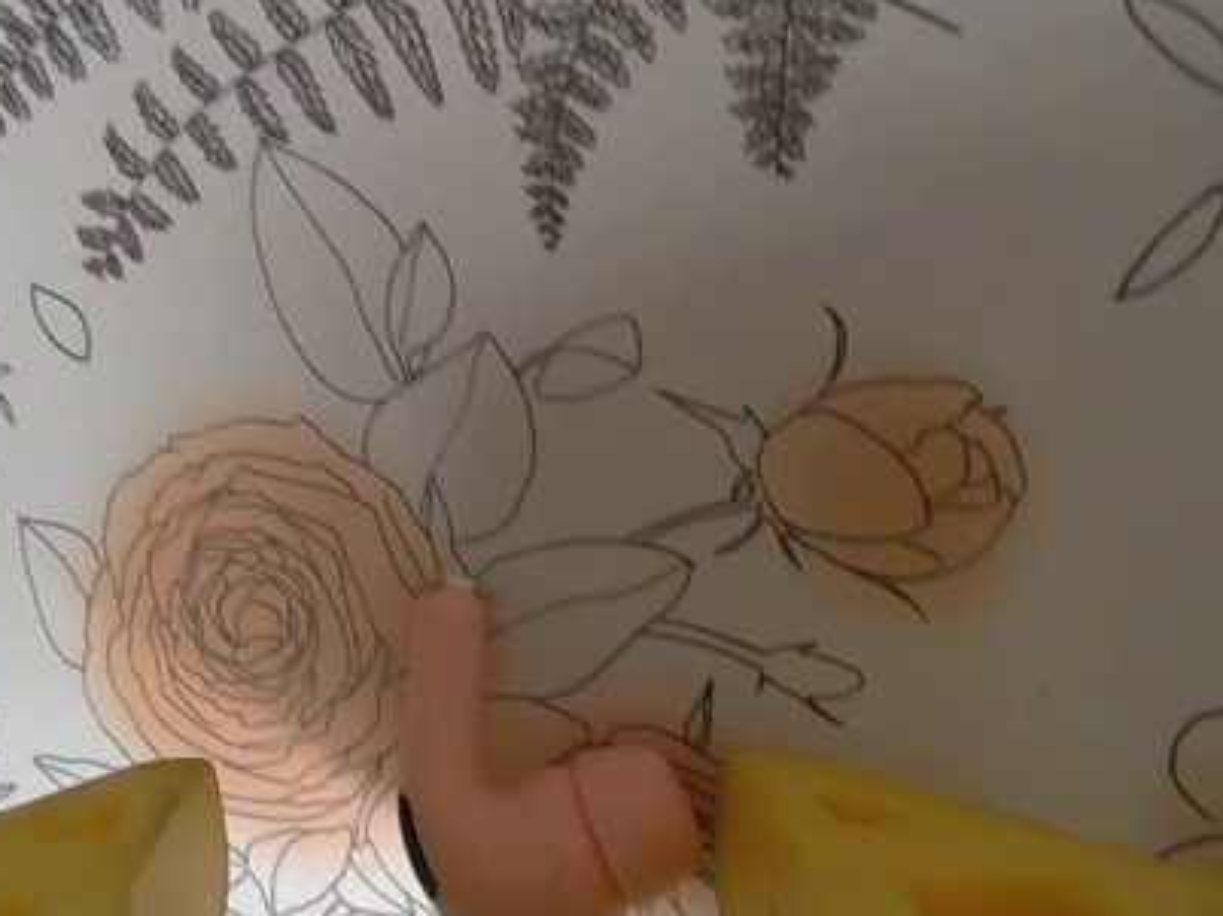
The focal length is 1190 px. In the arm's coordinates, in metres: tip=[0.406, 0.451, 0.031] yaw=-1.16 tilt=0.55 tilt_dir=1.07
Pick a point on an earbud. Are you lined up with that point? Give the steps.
Earbud: pixel (530, 865)
Spot straight below the gripper: (487, 789)
Error right in the image ≈ 0.004 m
Error up in the image ≈ -0.005 m
Image right, in the arm's axes = (cos(yaw), sin(yaw)) = (cos(-1.16), sin(-1.16)) = (0.399, -0.917)
Image up, in the arm's axes = (-sin(yaw), cos(yaw)) = (0.917, 0.399)
Move = error right · image right + error up · image up = 0.004 · (0.399, -0.917) + (-0.005) · (0.917, 0.399) = (-0.003, -0.006) m
New position = tip + move = (0.406, 0.451) + (-0.003, -0.006) = (0.403, 0.445) m
Distance to move = √((-0.003)² + (-0.006)²) = 0.007 m
Lined up (within 0.02 m)? 0.007 < 0.02, so yes
